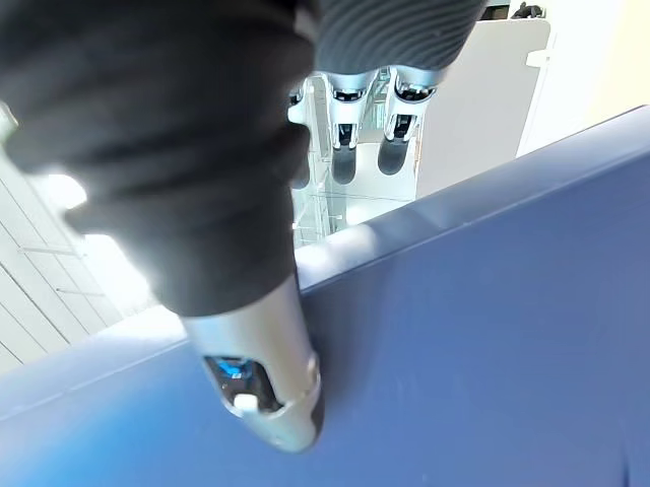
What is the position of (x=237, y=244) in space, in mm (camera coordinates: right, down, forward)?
(-15, -2, 61)

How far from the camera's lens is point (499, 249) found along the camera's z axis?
0.324 feet

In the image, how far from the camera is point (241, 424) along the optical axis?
0.10 metres

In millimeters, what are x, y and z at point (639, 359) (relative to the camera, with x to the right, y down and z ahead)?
(94, 31, 87)

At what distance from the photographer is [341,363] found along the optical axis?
0.10 meters

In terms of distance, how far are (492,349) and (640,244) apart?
0.190 feet

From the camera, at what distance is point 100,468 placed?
9.9 centimetres

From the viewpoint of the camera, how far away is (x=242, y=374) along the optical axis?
0.221 feet

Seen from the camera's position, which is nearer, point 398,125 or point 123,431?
point 123,431

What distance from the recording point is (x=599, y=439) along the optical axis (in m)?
0.09

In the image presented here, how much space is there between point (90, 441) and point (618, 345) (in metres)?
0.16

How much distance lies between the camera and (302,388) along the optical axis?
75 millimetres

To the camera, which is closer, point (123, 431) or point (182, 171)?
point (182, 171)

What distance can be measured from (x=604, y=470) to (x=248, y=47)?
5.80 inches

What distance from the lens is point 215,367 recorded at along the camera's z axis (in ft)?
0.22

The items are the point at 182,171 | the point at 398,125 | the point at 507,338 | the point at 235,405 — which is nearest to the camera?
the point at 182,171

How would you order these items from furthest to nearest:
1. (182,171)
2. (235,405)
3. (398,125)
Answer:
(398,125) → (235,405) → (182,171)

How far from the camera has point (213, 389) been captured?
9.1 cm

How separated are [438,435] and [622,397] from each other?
0.06 metres

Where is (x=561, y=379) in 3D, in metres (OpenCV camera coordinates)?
(0.074, 0.038, 0.092)

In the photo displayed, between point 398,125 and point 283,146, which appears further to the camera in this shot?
point 398,125

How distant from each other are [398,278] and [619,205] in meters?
0.07

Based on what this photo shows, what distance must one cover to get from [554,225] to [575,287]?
0.02 m
